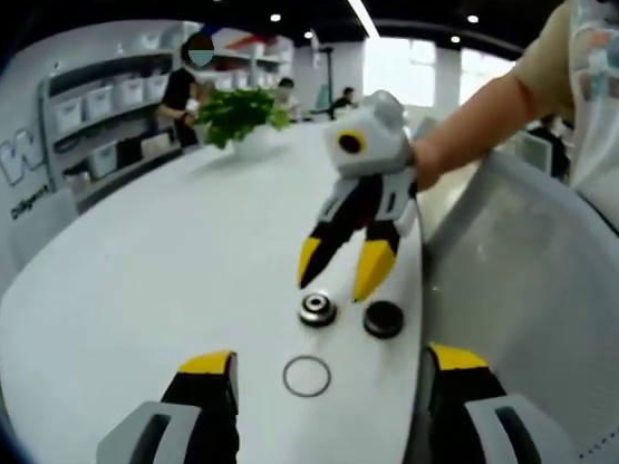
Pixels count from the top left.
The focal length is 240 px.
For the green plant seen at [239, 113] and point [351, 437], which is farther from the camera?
The green plant seen at [239, 113]
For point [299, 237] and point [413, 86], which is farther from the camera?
Point [413, 86]
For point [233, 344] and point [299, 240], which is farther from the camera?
Point [299, 240]
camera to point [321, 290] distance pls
284 millimeters
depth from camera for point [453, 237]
302 millimeters
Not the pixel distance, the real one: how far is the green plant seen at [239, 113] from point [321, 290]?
684 millimeters
